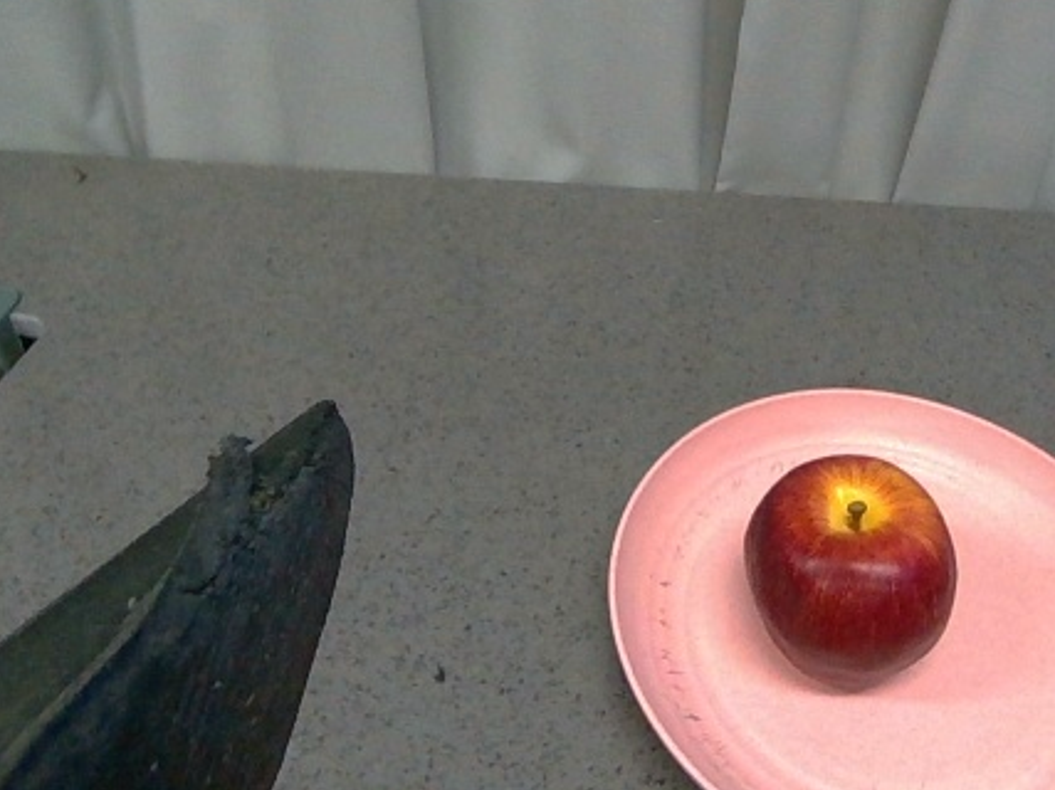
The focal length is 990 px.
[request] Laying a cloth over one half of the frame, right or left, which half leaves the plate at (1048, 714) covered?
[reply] right
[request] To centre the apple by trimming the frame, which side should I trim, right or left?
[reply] left
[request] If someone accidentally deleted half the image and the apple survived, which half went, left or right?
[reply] left
